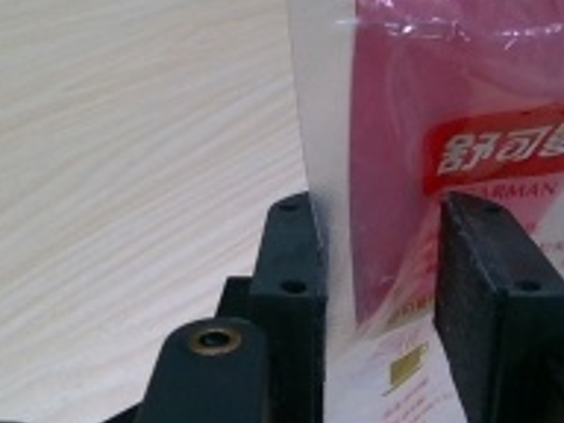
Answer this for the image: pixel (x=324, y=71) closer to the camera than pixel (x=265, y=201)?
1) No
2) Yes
2
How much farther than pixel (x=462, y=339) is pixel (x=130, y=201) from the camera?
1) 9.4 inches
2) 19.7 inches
1
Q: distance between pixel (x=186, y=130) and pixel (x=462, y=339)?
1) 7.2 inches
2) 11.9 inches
2
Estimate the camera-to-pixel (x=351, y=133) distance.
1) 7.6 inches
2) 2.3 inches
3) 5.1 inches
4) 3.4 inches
4
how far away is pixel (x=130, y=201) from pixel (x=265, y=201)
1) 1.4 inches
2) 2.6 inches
2
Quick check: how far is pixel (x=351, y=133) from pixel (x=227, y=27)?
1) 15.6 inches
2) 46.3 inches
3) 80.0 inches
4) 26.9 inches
1
